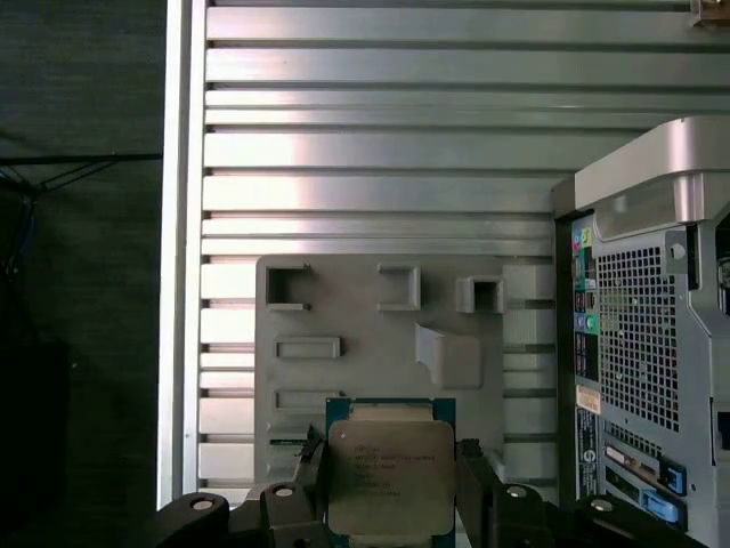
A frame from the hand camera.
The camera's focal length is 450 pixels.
If I drew a straight line from the slatted metal table located at <376, 114> to the grey fixture plate located at <376, 331>, how long would it be, in millimetres? 197 mm
Out of the cpu located at <390, 468> and the grey fixture plate located at <376, 331>, which is closer in? the cpu
What is the true 3D distance from the cpu located at <390, 468> to the point at <394, 339>, in millimetres? 248 mm
please estimate depth for the slatted metal table located at <376, 114>
(Unit: millimetres) 414 mm
As seen in the photo, which lies farther from the camera: the point at <394, 339> or the point at <342, 410>? the point at <394, 339>
Checking: how far is the point at <177, 32> from my camera right now, in millimetres? 416 mm
What is the distance between the camera and the point at <348, 420>, in millimetres? 154 mm
For the point at <627, 185> and the point at <561, 277>, which is farther from the camera? the point at <561, 277>
